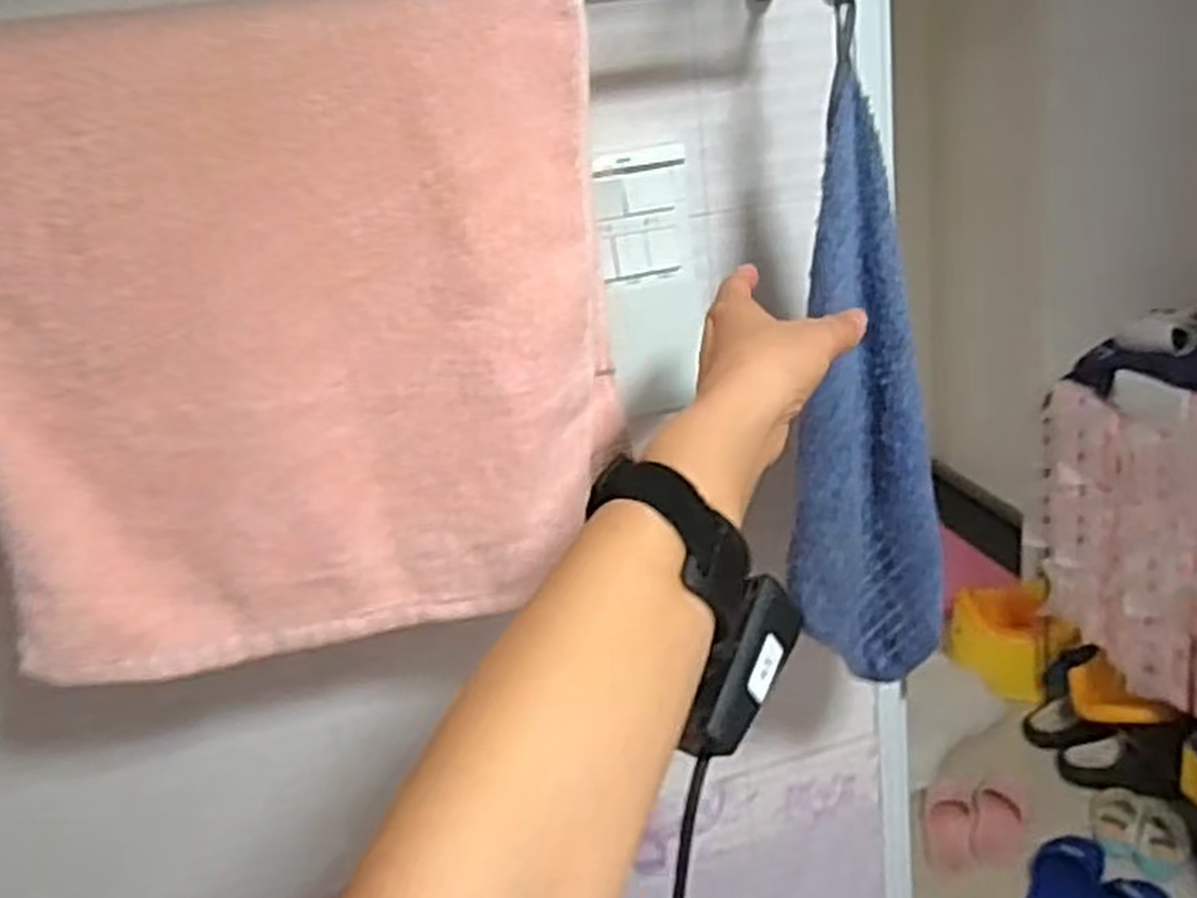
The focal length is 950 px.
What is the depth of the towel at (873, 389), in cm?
56.0
